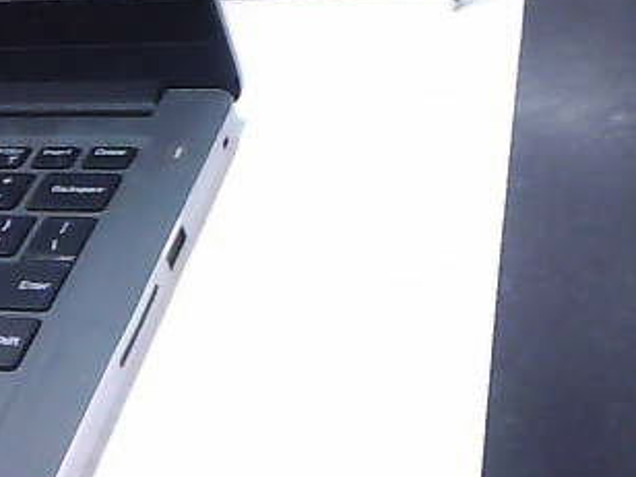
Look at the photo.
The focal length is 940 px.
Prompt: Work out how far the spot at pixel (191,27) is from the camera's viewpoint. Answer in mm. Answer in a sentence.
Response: From the viewpoint of this photo, the spot at pixel (191,27) is 294 mm away.

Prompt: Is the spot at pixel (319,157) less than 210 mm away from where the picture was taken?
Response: no

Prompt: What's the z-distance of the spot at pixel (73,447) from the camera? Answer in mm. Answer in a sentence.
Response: The depth of the spot at pixel (73,447) is 231 mm.

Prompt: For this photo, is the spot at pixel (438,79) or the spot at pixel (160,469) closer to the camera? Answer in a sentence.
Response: Between the spot at pixel (438,79) and the spot at pixel (160,469), the lens is nearest to the spot at pixel (160,469).

